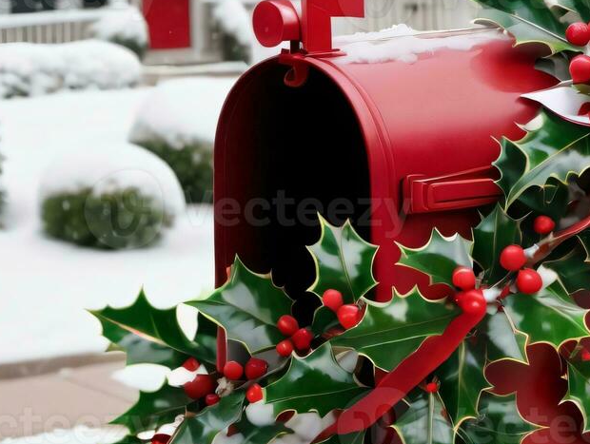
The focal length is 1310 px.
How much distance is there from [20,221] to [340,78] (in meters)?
8.45

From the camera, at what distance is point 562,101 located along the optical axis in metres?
1.57

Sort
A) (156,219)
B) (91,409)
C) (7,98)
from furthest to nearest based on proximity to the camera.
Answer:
(7,98)
(156,219)
(91,409)

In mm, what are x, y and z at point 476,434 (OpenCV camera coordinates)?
(206, 242, 1483)

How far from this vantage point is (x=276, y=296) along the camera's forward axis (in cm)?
155

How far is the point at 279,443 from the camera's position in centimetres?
158

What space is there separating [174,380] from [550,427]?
382cm

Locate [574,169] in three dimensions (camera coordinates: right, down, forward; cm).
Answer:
(32, -6, 149)

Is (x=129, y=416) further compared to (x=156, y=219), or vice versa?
(x=156, y=219)

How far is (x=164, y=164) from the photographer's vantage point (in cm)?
926

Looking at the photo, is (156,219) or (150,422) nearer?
(150,422)

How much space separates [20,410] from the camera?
19.1 ft

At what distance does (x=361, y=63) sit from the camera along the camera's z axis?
153cm

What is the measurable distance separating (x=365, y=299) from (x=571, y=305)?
234mm

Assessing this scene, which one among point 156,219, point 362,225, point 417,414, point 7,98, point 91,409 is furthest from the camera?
point 7,98

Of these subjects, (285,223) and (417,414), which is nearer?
(417,414)

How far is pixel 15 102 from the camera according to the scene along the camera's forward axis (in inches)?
465

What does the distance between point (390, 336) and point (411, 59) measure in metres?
0.36

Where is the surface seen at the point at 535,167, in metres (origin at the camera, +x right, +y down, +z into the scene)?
(0.27, -0.06, 1.46)

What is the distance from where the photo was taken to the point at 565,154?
4.94 ft

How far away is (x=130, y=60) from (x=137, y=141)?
2492 mm

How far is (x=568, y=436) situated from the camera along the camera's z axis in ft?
5.25

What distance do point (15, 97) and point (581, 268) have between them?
35.8 ft
